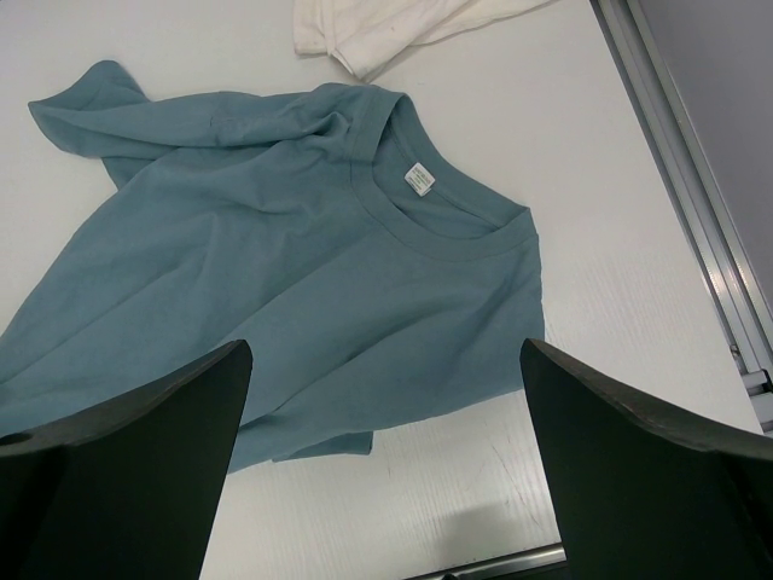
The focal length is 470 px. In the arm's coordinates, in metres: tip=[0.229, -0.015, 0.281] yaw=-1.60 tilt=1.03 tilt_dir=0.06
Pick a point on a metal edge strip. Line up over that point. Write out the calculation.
Metal edge strip: at (689, 181)
Going straight down, the gripper lands at: (433, 359)
Offset right in the image ≈ 0.232 m
Offset up in the image ≈ 0.157 m
Image right, in the arm's axes = (cos(yaw), sin(yaw)) = (cos(-1.60), sin(-1.60)) = (-0.029, -1.000)
Image up, in the arm's axes = (-sin(yaw), cos(yaw)) = (1.000, -0.029)
Move = offset right × image right + offset up × image up = 0.232 × (-0.029, -1.000) + 0.157 × (1.000, -0.029) = (0.150, -0.237) m
New position = tip + move = (0.229, -0.015) + (0.150, -0.237) = (0.379, -0.252) m
Distance to move = √(0.150² + (-0.237)²) = 0.280 m
Already lined up (within 0.02 m)? 0.280 ≥ 0.02, so no
